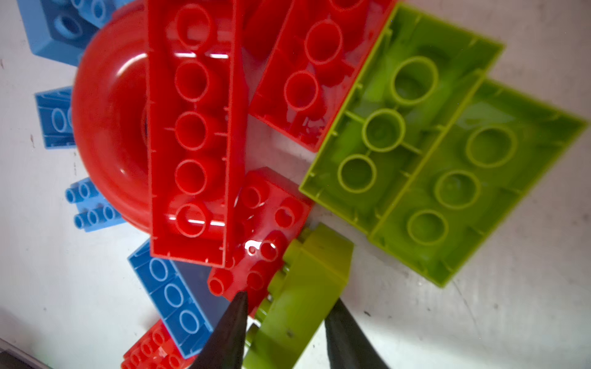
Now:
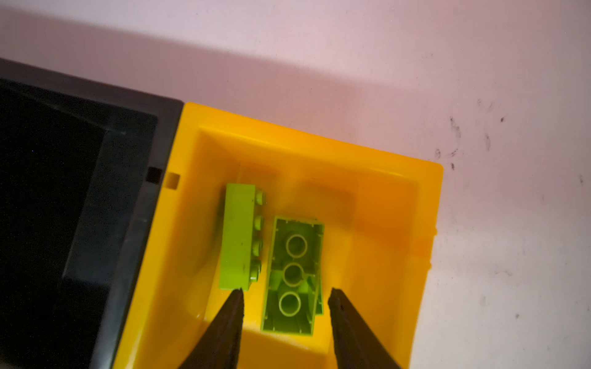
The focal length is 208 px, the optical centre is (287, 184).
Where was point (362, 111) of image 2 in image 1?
out of view
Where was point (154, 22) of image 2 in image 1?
out of view
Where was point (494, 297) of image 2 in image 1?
out of view
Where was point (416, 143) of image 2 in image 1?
out of view
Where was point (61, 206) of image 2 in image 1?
out of view
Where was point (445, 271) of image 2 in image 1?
out of view
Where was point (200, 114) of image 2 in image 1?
out of view
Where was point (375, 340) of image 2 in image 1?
on the gripper
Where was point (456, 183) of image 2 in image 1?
out of view
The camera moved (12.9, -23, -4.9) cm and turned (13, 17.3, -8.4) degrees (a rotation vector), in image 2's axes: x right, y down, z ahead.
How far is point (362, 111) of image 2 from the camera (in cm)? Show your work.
Same point in image 1: out of view, so can't triangulate
Estimated depth ≈ 17.4 cm
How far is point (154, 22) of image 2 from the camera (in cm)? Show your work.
Same point in image 1: out of view, so can't triangulate
Estimated depth ≈ 18.7 cm
